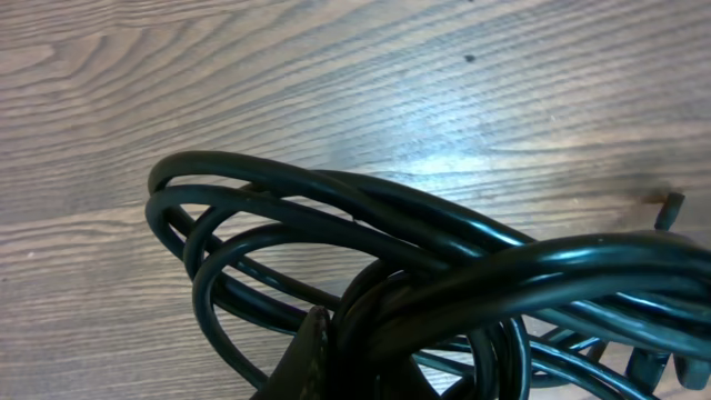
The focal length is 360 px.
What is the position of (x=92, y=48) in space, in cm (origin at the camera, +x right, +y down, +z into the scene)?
(-18.6, -10.7, 25.2)

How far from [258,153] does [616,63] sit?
0.804ft

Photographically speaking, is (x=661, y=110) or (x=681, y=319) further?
(x=661, y=110)

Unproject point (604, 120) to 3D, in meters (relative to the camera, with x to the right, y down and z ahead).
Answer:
(0.163, -0.053, 0.235)

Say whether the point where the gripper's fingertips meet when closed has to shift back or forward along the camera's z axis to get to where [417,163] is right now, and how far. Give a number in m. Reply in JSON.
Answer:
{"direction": "forward", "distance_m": 0.144}

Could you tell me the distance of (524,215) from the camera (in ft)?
0.773

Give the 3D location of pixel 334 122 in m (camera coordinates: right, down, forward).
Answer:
(-0.014, -0.052, 0.243)

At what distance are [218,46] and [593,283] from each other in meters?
0.258

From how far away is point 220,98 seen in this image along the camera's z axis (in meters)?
0.247

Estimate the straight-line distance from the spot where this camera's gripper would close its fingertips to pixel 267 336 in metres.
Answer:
0.167

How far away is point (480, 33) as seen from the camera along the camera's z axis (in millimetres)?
240

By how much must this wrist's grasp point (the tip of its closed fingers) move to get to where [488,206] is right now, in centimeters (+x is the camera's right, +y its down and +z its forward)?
(8.7, -3.0, 14.2)

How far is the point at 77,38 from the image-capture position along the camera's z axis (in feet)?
0.830

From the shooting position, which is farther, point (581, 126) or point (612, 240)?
point (581, 126)

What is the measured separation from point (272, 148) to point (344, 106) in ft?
0.185

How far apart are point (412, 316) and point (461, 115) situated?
0.189 metres

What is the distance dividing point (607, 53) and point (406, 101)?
136mm

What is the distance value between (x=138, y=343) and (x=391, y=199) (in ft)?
0.801

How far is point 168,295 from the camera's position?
24.5 centimetres

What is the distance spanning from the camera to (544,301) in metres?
0.072

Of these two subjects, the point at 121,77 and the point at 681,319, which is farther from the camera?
the point at 121,77

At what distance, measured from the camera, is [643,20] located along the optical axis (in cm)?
23.6

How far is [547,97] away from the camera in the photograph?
0.778 feet

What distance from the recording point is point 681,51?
23.4cm

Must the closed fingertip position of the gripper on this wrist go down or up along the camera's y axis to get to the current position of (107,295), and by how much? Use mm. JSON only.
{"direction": "down", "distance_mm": 31}
